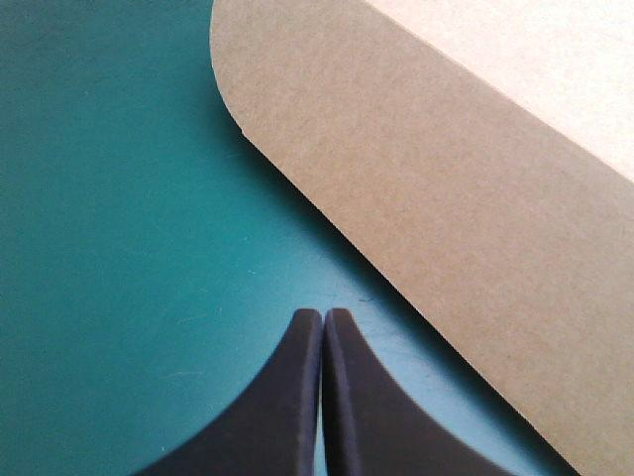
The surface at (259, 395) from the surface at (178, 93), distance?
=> 31.1 cm.
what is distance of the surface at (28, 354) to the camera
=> 25.0 cm.
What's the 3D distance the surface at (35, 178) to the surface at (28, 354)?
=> 11.8 cm.
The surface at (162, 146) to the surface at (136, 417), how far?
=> 17.0 cm.
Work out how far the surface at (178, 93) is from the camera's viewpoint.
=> 35.4 cm.
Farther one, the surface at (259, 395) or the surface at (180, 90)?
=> The surface at (180, 90).
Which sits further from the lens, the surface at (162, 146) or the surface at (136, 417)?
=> The surface at (162, 146).
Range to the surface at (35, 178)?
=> 31.4 cm.
